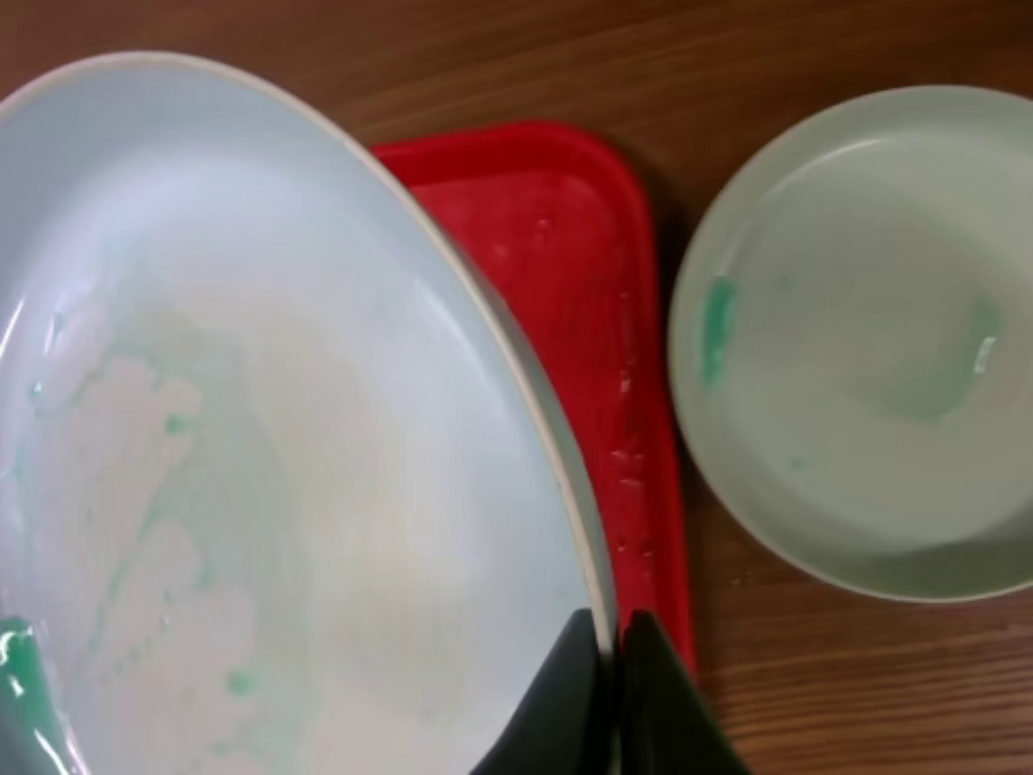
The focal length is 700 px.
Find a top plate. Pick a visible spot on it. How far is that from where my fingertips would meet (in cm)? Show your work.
Where the fingertips would meet: at (612, 641), depth ≈ 9.5 cm
Top plate: at (943, 311), depth ≈ 27.1 cm
Ahead = object depth − fingertip depth = 27.1 − 9.5 = 17.6 cm
Right of the fingertips ≈ 12.9 cm
Down from the fingertips ≈ -6.4 cm
Distance = √(ahead² + right² + down²) = √(17.6² + 12.9² + (-6.4)²) = 22.7 cm
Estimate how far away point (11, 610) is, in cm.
14.6
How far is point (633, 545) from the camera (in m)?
0.288
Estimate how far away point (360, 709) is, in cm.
11.6
